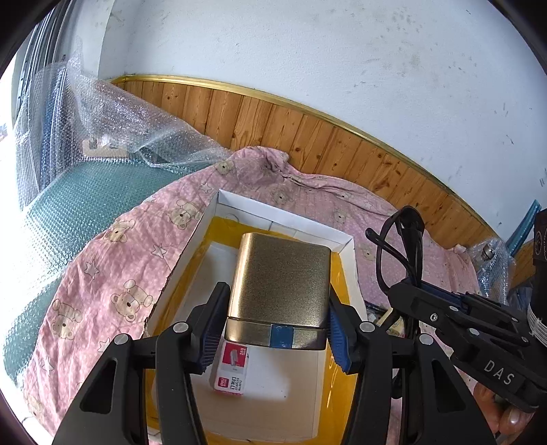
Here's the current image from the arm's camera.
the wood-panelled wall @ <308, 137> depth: 55.7 cm.
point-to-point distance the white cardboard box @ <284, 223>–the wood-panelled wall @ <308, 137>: 36.4 cm.
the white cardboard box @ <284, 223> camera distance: 31.5 cm.
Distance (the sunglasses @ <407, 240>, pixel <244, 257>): 10.9 cm.
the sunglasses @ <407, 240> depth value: 12.4 cm.
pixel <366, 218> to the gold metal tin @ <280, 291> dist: 59.2 cm.
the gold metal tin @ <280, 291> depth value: 8.9 cm.
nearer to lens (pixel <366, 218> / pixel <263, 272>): Pixel <263, 272>.
